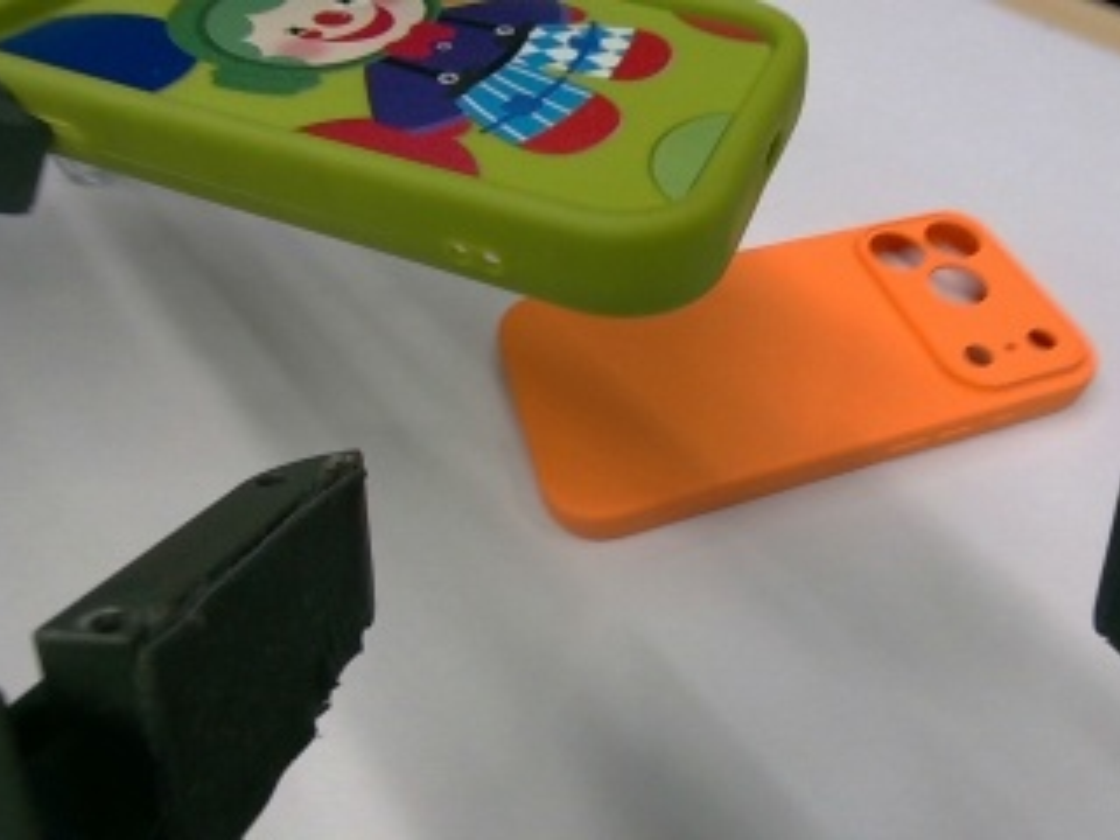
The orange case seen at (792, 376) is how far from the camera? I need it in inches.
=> 7.7 inches
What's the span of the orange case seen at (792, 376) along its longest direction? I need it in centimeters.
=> 14.9 centimeters
